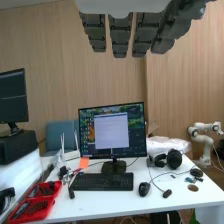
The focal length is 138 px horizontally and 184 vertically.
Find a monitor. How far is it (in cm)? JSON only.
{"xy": [112, 131], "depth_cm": 108.6}
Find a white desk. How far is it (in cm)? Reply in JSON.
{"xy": [107, 207], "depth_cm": 77.6}
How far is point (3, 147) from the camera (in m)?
0.992
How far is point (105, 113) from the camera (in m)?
1.096
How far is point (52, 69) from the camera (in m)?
2.577
